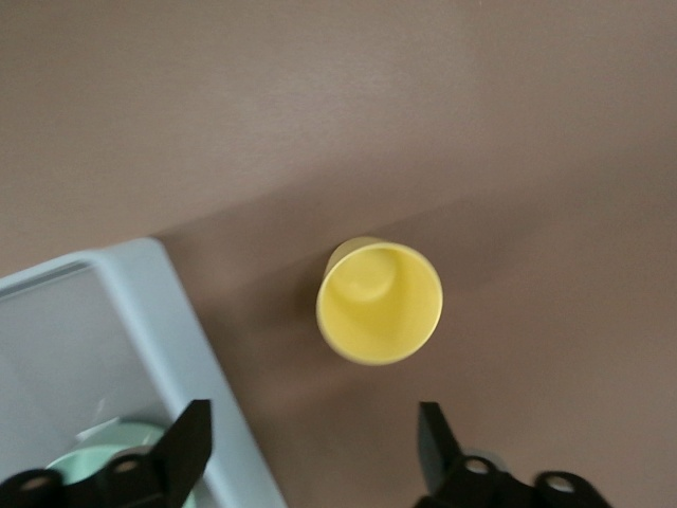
### Give the end-effector-frame move to the yellow cup @ <379, 296>, all three parts. Use m.
right: 0.040 / up: 0.016 / forward: 0.171

